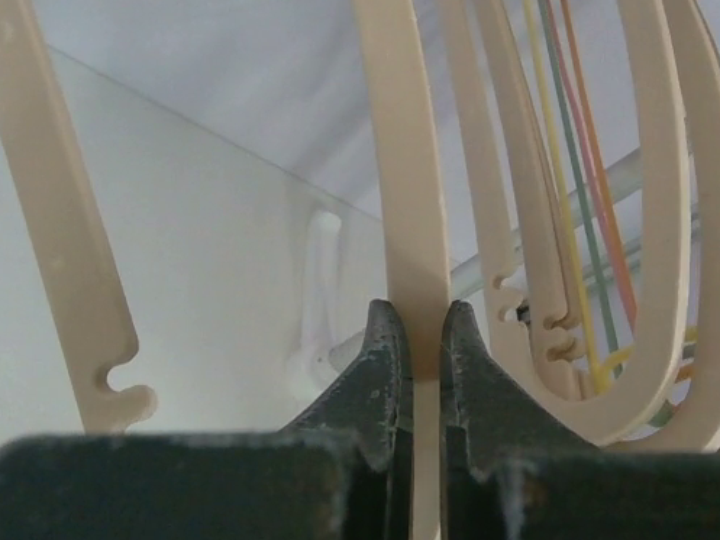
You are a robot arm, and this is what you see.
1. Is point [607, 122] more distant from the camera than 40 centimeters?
yes
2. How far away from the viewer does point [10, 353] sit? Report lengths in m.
approximately 0.456 meters
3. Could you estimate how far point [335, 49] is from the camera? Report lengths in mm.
approximately 585 millimeters
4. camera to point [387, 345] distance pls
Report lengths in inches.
approximately 4.4 inches
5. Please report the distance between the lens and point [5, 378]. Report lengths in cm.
approximately 44.7 centimeters
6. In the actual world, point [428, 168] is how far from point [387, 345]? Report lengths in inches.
approximately 1.8 inches
